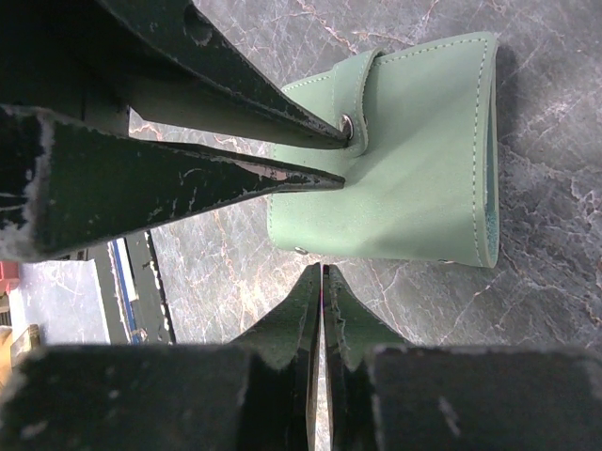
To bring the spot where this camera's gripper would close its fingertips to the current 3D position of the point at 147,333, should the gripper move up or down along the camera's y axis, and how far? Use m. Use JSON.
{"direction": "down", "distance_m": 0.071}

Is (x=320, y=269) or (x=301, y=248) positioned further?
(x=301, y=248)

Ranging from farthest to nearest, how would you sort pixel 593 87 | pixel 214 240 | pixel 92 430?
pixel 214 240 > pixel 593 87 > pixel 92 430

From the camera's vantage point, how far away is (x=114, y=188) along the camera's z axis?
75 millimetres

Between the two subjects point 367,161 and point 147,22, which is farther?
point 367,161

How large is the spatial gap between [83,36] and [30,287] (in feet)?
2.170

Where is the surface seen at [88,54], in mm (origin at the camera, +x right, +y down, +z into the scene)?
(-47, -38, 92)

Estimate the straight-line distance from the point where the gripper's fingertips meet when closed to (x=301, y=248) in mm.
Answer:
35

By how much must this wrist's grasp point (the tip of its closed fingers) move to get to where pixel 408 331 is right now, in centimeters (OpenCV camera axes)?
(3.6, 2.5, 1.2)

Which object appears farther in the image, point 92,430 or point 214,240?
point 214,240

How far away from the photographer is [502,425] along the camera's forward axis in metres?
0.029

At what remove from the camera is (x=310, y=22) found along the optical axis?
0.649ft

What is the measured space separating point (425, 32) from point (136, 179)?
12.5cm

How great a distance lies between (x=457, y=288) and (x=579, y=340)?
4.1 cm

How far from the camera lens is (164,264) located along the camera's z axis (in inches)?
12.46

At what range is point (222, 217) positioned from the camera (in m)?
0.257

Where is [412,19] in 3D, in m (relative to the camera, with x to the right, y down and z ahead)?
(0.044, -0.081, 0.157)

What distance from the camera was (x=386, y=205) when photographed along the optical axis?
148 mm

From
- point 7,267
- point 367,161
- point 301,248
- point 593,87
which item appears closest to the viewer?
point 593,87

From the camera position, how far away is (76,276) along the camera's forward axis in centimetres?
46.1

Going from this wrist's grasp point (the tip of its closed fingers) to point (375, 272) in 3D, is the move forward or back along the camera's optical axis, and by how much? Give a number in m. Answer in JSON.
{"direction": "forward", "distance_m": 0.023}

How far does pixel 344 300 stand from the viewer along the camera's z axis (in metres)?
0.106

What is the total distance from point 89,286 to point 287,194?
0.335 m

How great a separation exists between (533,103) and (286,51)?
129 mm

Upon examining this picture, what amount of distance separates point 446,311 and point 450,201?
0.045 meters

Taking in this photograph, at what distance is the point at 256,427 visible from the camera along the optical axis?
1.49 inches

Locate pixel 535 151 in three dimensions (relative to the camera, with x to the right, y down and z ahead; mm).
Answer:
(75, -24, 126)
